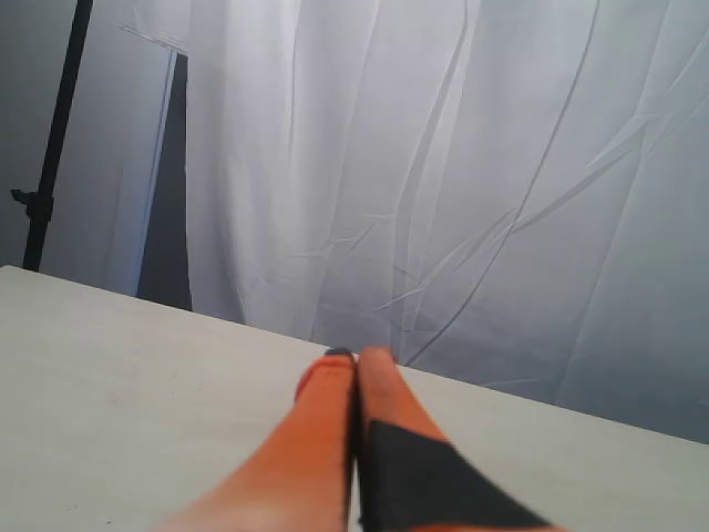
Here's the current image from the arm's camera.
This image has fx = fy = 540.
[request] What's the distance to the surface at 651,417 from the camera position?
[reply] ~31.8 inches
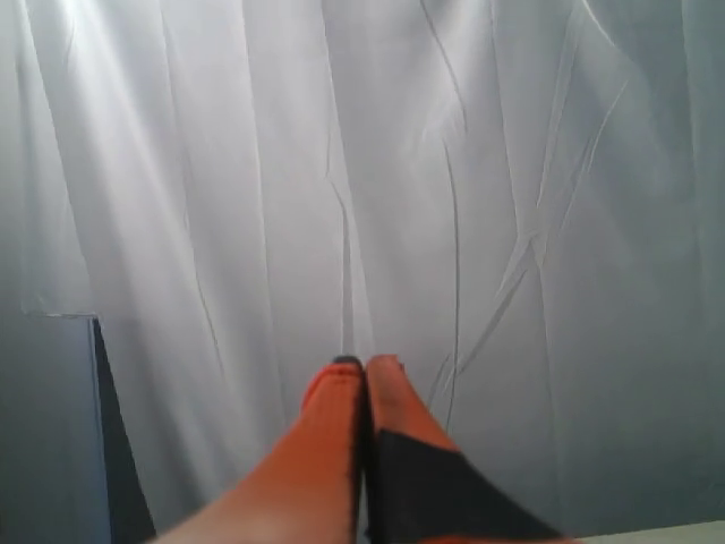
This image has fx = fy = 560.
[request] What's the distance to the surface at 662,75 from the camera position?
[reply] ~31.1 inches
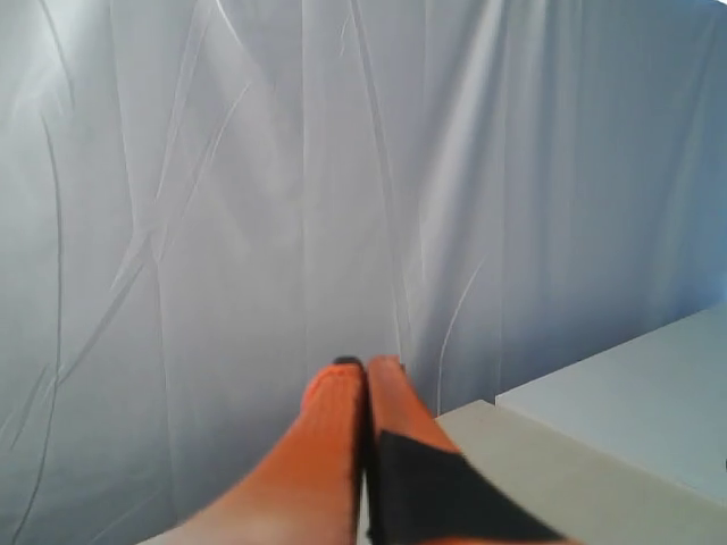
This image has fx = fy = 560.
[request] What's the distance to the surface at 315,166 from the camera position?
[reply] ~35.5 inches
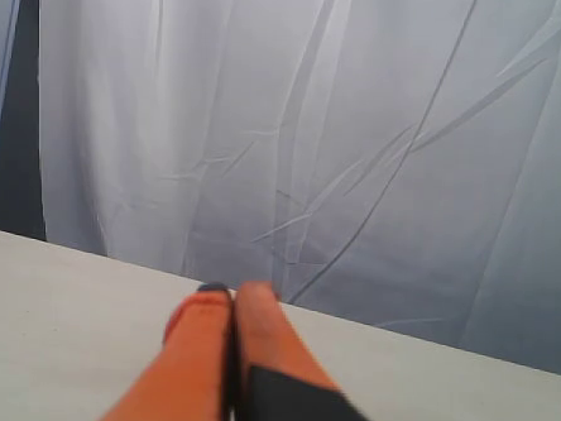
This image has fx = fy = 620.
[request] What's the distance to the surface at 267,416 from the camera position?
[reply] ~3.0 inches
